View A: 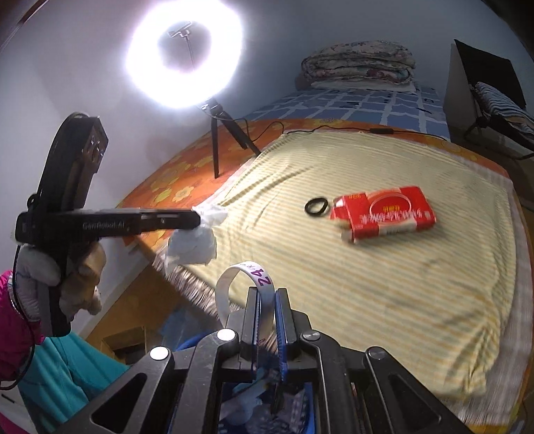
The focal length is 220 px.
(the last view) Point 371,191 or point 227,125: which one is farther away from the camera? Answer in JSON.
{"result": "point 227,125"}
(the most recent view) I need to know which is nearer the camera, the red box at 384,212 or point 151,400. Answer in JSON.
{"result": "point 151,400"}
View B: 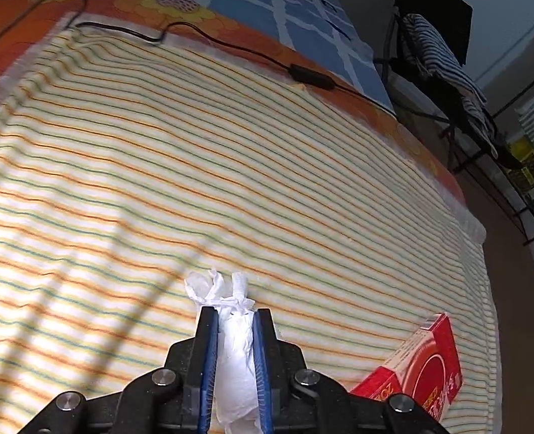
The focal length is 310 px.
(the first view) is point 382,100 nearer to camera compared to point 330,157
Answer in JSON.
{"result": false}
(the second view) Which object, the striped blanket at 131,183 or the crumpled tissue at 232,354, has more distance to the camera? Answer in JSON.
{"result": "striped blanket"}
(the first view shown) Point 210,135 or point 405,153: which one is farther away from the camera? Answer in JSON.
{"result": "point 210,135"}
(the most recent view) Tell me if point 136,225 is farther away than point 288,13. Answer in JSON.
{"result": false}
